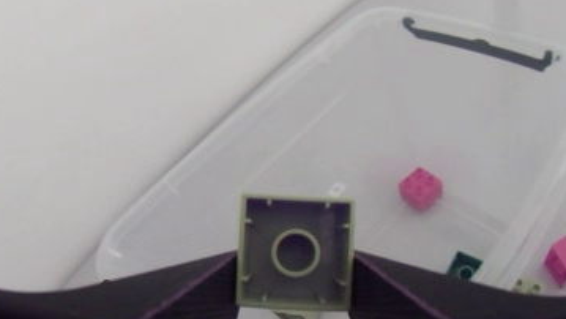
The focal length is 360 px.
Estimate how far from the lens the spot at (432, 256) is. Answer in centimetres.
29.2 cm
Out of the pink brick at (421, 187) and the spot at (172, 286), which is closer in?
the spot at (172, 286)
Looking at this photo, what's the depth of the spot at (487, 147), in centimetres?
34.0 cm
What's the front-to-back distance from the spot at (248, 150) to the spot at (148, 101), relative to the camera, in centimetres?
25.4 cm
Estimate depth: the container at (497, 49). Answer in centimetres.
20.2 cm
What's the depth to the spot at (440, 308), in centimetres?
5.0 cm
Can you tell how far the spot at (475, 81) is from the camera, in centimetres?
23.8 cm
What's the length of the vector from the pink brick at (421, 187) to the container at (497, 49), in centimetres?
15.7 cm
